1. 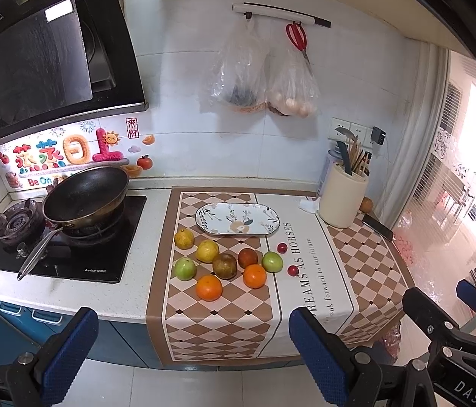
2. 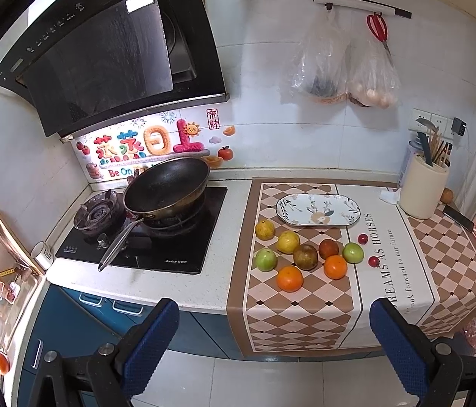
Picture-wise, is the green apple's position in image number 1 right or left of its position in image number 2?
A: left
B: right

A

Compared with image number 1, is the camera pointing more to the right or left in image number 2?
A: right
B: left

B

